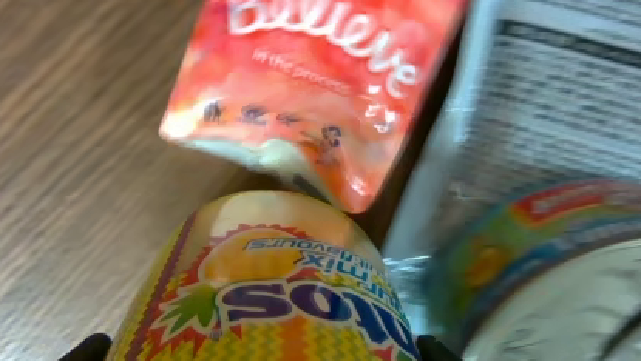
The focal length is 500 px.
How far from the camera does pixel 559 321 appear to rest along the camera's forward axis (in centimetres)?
10.3

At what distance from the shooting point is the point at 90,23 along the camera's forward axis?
12.2 centimetres

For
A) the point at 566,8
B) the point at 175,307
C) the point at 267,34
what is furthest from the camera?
the point at 566,8

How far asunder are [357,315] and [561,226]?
0.054 metres

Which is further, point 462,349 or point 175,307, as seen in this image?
point 462,349

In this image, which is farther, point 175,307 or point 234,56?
point 234,56

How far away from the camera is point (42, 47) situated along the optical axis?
0.396ft

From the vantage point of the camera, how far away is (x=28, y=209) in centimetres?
12.3

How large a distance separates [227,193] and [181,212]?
1.3 cm

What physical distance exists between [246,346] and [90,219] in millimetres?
78

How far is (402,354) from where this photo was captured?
79 millimetres

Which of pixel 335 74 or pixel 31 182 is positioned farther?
pixel 31 182

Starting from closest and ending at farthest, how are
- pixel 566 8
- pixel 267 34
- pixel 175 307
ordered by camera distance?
pixel 175 307 < pixel 267 34 < pixel 566 8

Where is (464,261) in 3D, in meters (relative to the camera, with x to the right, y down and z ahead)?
(0.032, 0.019, 0.119)

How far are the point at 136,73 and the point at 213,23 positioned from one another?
3.8cm

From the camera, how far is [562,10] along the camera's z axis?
0.398 feet

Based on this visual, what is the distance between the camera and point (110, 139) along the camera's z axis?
125 millimetres

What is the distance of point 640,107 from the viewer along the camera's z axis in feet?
0.408

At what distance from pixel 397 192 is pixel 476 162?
0.021 metres

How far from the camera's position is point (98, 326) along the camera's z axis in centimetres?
12.9

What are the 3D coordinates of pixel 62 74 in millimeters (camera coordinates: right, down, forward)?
(-67, -27, 122)

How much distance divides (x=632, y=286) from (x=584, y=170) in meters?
0.033

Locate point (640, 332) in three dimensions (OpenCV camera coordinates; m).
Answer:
(0.061, 0.029, 0.104)
